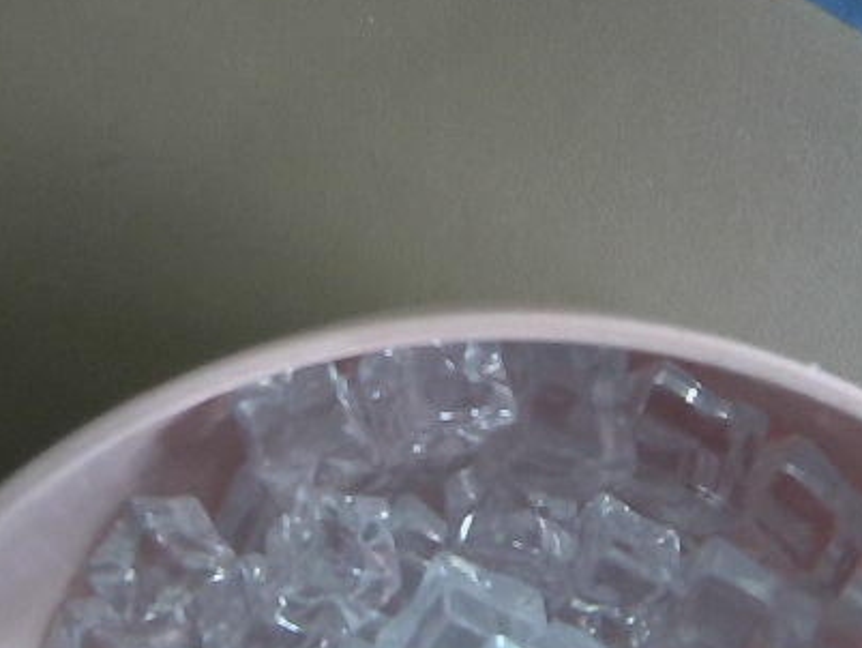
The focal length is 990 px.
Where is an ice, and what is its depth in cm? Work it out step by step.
Pixel: (811, 524)
Edges: (752, 470), (859, 559)
Span in pixels = √((859 - 752)² + (559 - 470)²) = 139 px
Real span ≈ 2.5 cm
Distance from the camera = focal length · real span / span in pixels = 990 · 2.5 / 139 = 17.8 cm
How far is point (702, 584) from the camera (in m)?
0.175
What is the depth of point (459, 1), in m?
0.213
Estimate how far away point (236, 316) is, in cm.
22.1
